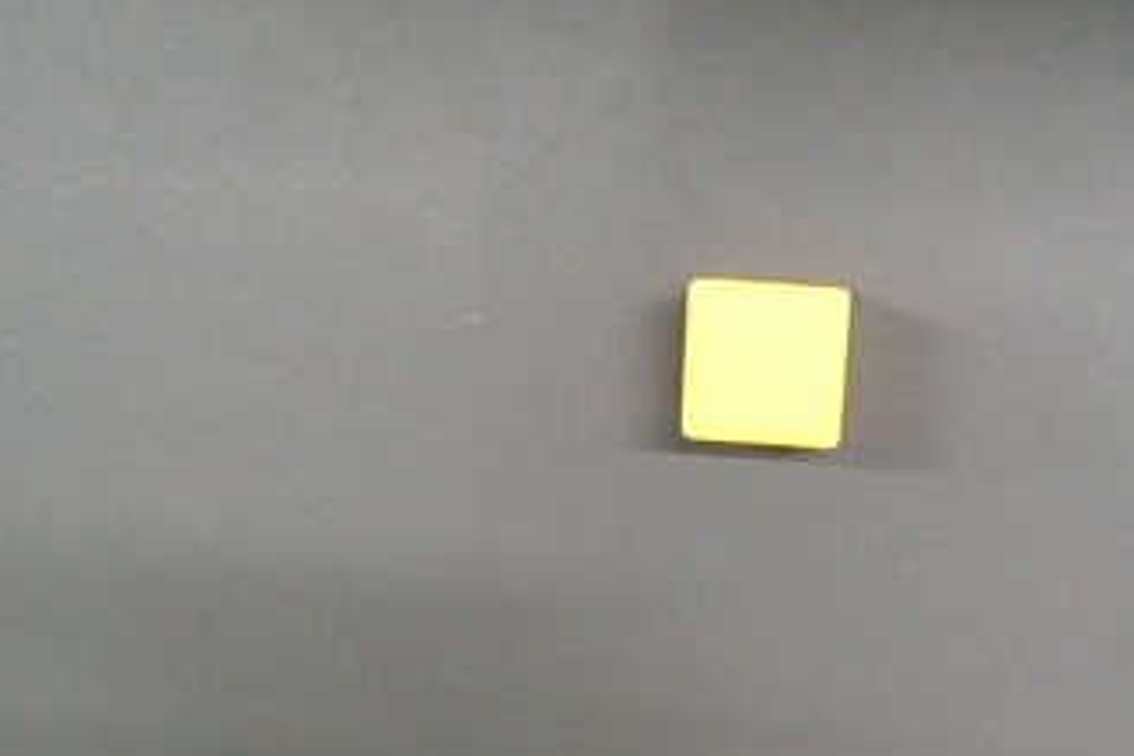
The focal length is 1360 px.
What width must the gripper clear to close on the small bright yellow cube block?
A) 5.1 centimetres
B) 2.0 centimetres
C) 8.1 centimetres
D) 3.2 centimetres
A
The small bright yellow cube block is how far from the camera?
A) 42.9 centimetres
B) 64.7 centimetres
A
